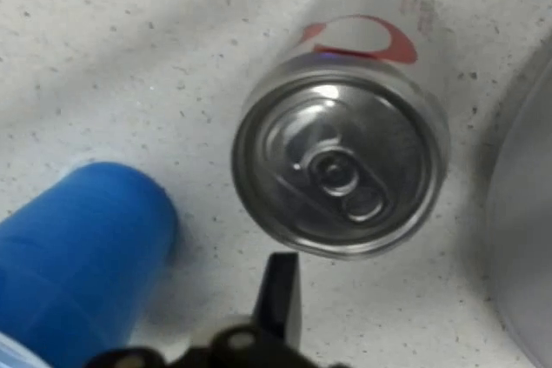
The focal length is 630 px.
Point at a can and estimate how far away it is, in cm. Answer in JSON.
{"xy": [340, 154], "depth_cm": 15.6}
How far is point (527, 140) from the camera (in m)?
0.250
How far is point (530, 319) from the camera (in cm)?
30.1
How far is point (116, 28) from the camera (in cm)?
25.7
